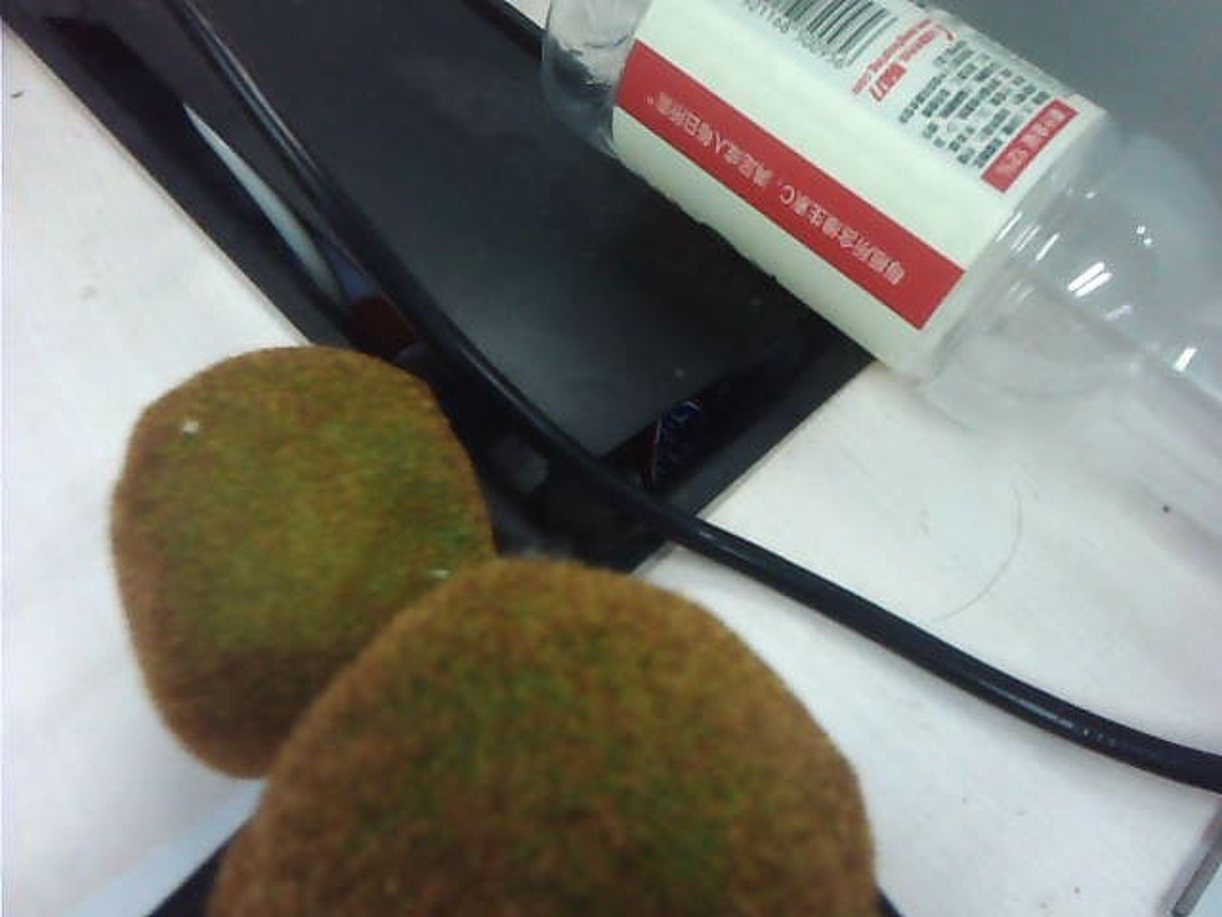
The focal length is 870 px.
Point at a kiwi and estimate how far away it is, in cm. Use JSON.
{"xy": [298, 497], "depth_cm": 13.1}
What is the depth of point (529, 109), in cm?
23.6
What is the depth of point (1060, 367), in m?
0.172
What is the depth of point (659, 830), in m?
0.061
